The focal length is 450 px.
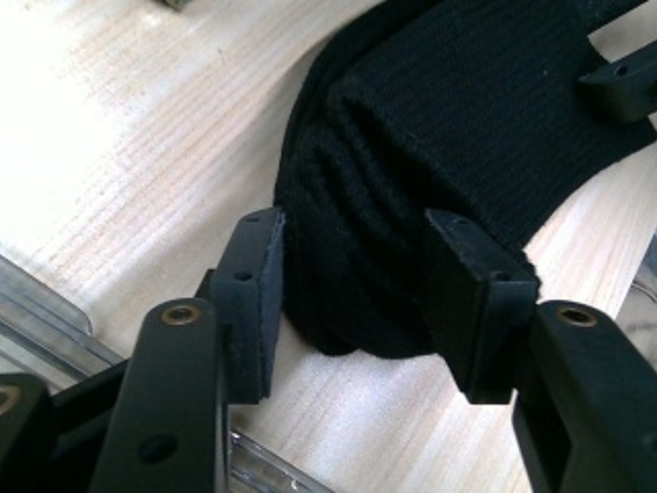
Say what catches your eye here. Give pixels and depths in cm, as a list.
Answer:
- black sock (460, 132): 12.6 cm

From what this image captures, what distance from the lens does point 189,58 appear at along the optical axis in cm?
12.3

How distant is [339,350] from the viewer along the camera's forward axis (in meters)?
0.122

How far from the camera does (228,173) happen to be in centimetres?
12.2

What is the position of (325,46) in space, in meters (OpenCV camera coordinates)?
(-0.001, -0.063, 0.140)

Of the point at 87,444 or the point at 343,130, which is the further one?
the point at 343,130

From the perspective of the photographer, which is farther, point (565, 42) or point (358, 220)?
point (565, 42)

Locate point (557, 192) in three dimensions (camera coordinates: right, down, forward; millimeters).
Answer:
(74, -18, 145)

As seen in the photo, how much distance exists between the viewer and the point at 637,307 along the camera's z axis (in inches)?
9.03

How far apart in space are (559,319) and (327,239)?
49mm

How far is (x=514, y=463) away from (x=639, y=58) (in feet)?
0.428

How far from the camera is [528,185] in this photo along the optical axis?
0.138 m

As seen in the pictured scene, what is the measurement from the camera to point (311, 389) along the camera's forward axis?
0.395 feet

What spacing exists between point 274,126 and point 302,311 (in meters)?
0.055

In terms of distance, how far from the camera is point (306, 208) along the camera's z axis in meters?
0.101

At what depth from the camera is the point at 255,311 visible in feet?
0.245

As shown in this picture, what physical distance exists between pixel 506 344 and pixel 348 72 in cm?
6.8
